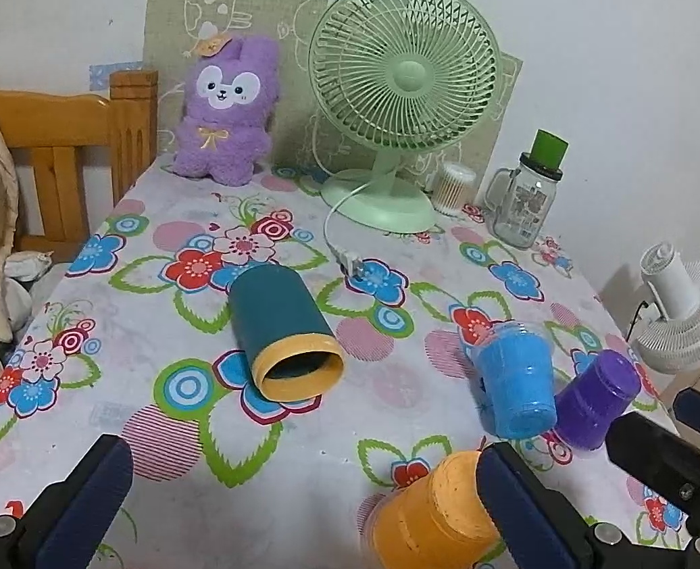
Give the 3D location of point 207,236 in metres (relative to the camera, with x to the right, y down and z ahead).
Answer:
(-0.162, -0.057, 0.454)

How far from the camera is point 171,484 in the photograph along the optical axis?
0.732 feet

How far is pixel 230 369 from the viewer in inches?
12.28

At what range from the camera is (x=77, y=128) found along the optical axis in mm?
531

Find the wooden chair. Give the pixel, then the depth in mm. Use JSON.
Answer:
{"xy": [74, 146], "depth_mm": 552}

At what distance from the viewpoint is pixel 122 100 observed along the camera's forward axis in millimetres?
518

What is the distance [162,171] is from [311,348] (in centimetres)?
43.8

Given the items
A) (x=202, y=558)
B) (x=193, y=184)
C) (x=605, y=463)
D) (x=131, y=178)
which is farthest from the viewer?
(x=131, y=178)

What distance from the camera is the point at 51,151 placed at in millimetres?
549

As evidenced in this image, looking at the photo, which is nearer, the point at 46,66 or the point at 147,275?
the point at 147,275

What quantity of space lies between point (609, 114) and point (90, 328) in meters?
0.891

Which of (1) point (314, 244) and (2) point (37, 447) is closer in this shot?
(2) point (37, 447)

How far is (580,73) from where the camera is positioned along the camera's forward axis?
1.973 feet

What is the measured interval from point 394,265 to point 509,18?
0.472 m

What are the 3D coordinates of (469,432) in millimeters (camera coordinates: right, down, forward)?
(102, 120, 319)

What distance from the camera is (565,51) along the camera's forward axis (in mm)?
577

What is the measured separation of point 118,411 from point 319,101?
39.0 centimetres

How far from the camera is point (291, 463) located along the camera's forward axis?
0.261m
